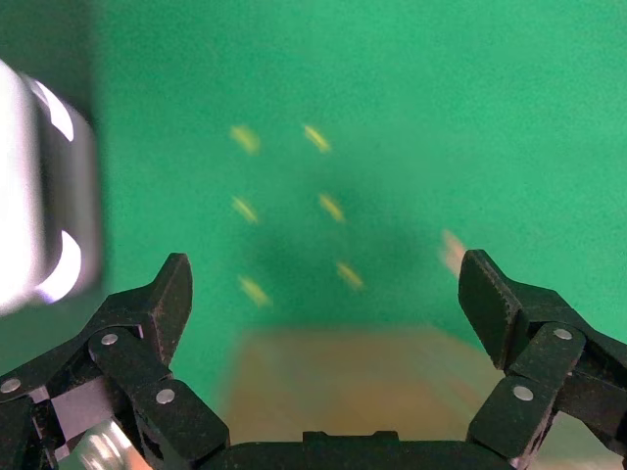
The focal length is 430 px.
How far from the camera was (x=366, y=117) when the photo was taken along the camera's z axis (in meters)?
0.37

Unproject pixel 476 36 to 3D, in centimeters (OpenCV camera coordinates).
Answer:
(13.9, -16.9, 36.9)

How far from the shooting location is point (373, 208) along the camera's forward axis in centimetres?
36.8

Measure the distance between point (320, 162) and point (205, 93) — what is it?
116 mm

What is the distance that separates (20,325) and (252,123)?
293 mm

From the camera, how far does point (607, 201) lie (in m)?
0.37

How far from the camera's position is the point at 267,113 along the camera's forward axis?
14.43 inches

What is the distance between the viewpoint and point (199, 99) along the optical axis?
366 mm

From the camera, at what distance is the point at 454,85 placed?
368 mm

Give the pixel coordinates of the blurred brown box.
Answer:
[353,393]

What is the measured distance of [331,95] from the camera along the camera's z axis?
0.37 m

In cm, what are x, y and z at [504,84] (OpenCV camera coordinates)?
(16.2, -12.8, 36.9)

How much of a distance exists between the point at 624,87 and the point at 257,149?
0.32 meters

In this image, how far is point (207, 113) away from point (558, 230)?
31.7 centimetres

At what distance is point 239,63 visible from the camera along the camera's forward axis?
1.202ft
